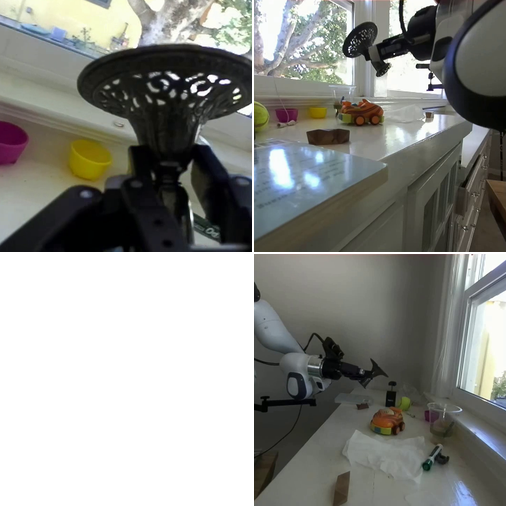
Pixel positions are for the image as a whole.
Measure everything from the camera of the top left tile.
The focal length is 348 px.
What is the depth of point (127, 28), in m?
0.562
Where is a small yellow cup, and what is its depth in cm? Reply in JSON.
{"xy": [87, 163], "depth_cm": 44.8}
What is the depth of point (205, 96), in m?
0.146
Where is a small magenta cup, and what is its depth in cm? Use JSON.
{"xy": [0, 149], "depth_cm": 40.1}
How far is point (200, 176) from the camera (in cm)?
15.2
